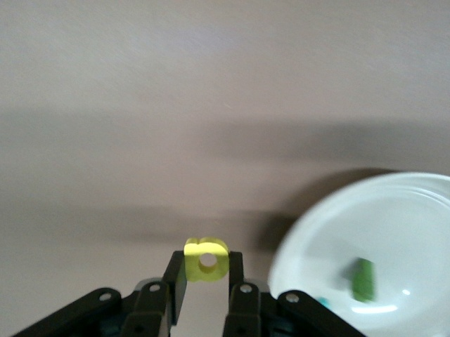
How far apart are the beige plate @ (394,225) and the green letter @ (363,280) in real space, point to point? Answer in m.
In the real scene, the beige plate @ (394,225) and the green letter @ (363,280) are separated by 0.054m, point to point.

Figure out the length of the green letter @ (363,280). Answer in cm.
Judging from the image, the green letter @ (363,280) is about 3.4cm long.

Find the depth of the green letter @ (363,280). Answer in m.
The distance between the lens and the green letter @ (363,280) is 0.229m.

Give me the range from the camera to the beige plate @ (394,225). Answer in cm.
From where the picture was taken, the beige plate @ (394,225) is about 22.2cm away.

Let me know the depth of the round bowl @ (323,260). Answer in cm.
The round bowl @ (323,260) lies at roughly 23.4cm from the camera.

